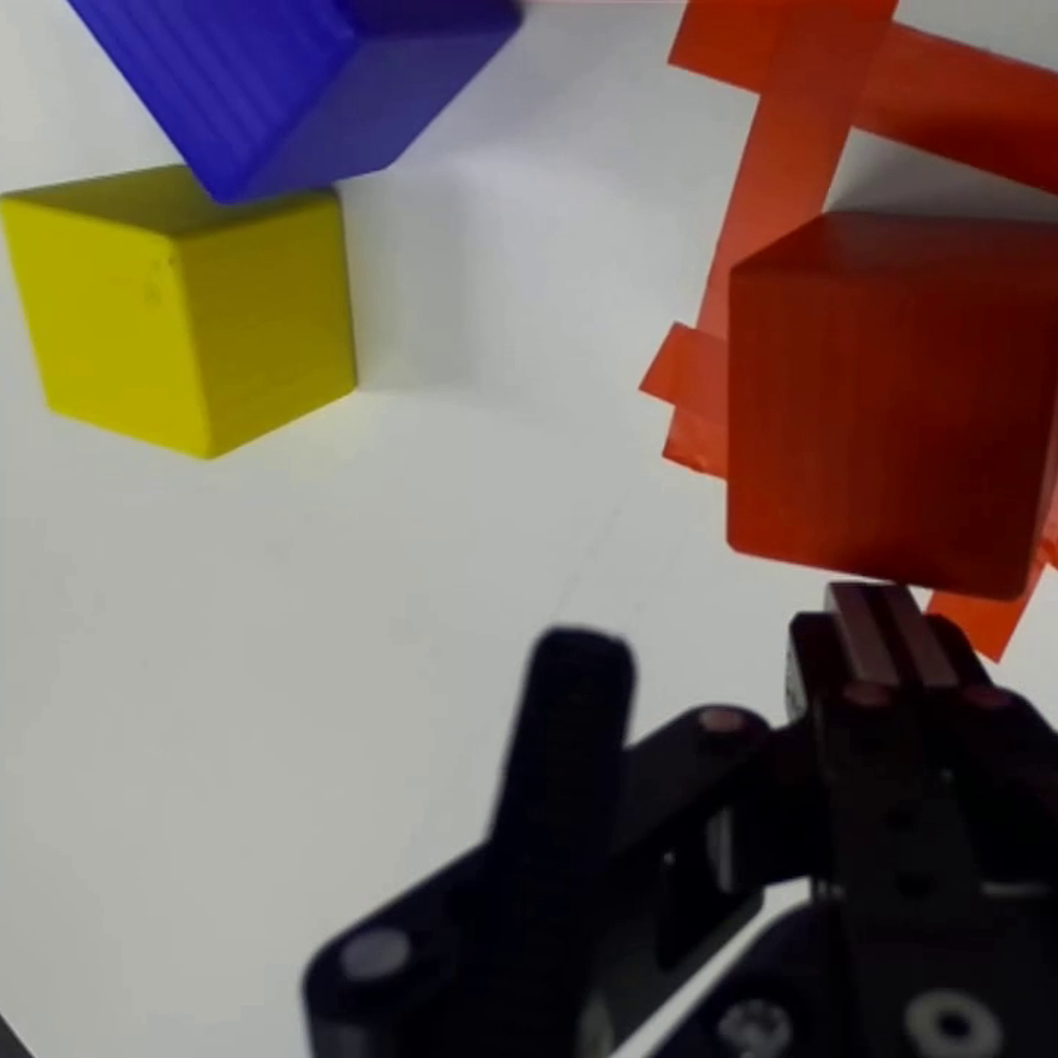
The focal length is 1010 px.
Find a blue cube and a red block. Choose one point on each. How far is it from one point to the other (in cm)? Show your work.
Blue cube: at (293, 90), depth ≈ 16.7 cm
Red block: at (894, 310), depth ≈ 14.3 cm
Gap across the image ≈ 10.3 cm
Depth gap = 16.7 - 14.3 = 2.4 cm
Distance = √(gap across the image² + depth gap²) = √(10.3² + 2.4²) = 10.6 cm
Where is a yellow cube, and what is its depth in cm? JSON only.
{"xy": [181, 288], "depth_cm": 19.9}
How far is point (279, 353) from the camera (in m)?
0.228
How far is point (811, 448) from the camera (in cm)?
15.7
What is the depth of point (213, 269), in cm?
20.5
